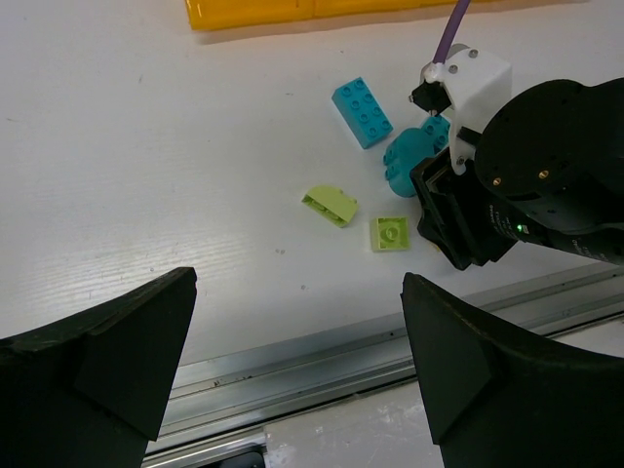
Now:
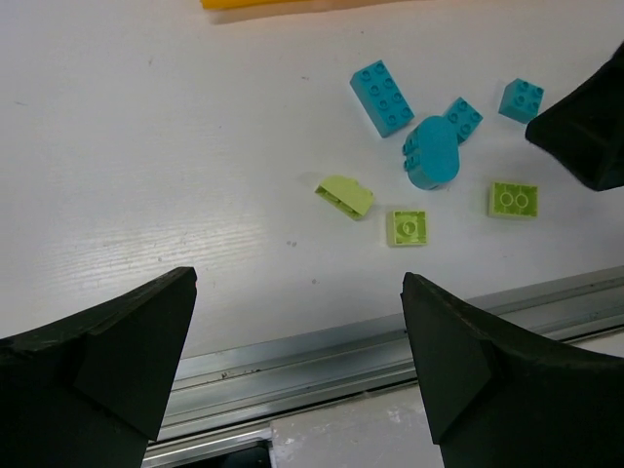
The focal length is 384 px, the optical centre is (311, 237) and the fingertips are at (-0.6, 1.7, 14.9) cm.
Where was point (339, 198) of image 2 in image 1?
[326, 206]
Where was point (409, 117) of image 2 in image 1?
[388, 129]
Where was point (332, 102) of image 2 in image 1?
[316, 117]
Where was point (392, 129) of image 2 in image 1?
[373, 140]
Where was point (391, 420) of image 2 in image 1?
[381, 420]
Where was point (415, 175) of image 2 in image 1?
[396, 183]
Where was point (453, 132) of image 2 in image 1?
[430, 143]
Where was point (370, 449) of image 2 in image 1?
[362, 450]
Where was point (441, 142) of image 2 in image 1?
[419, 153]
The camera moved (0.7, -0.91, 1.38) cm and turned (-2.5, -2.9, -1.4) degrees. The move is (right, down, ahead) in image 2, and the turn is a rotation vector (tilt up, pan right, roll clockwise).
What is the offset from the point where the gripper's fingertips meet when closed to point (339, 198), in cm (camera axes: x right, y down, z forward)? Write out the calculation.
Same point in image 1: (326, 206)
Lens distortion: small
With the camera's turn undone = (326, 206) rotated by (2.5, 2.9, 1.4) degrees = (347, 190)
Parallax in x = 347 - 339 = 8 px, too small to triangulate
Estimated depth ≈ 33.1 cm
Right of the camera = (x - centre x) · depth / focal length = (339 - 311) · 33.1 / 384 = 2.4 cm
Down from the camera = (y - centre y) · depth / focal length = (198 - 237) · 33.1 / 384 = -3.4 cm
From the fingertips = (right, down, depth) - fingertips = (2.4, -3.4, 33.1) - (-0.6, 1.7, 14.9) = (3.0, -5.1, 18.2) cm
Would the fingertips close on that exact spot? no
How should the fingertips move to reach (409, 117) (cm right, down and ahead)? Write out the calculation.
Same point in image 1: (388, 129)
Lens distortion: small
With the camera's turn undone = (388, 129) rotated by (2.5, 2.9, 1.4) degrees = (413, 111)
Parallax in y = 111 - 117 = -6 px, too small to triangulate
Estimated depth ≈ 35.8 cm
Right of the camera = (x - centre x) · depth / focal length = (409 - 311) · 35.8 / 384 = 9.1 cm
Down from the camera = (y - centre y) · depth / focal length = (117 - 237) · 35.8 / 384 = -11.2 cm
From the fingertips = (right, down, depth) - fingertips = (9.1, -11.2, 35.8) - (-0.6, 1.7, 14.9) = (9.7, -12.9, 20.9) cm
Would the fingertips close on that exact spot? no
